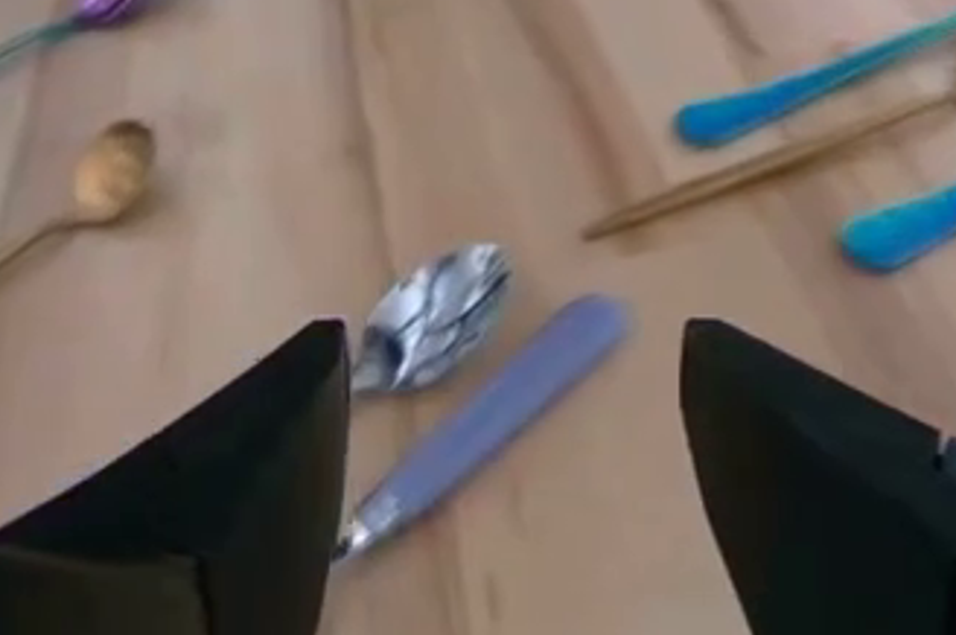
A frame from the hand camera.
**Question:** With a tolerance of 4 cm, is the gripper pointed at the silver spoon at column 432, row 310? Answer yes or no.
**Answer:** No.

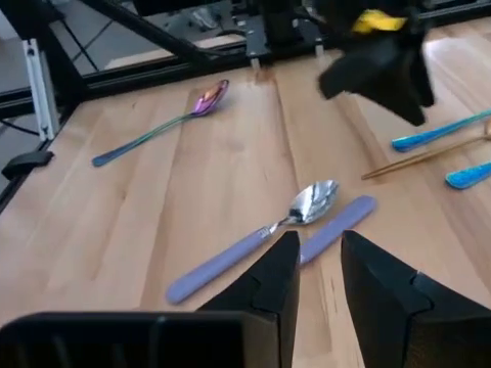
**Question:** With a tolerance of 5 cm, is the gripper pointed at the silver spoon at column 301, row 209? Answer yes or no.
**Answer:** No.

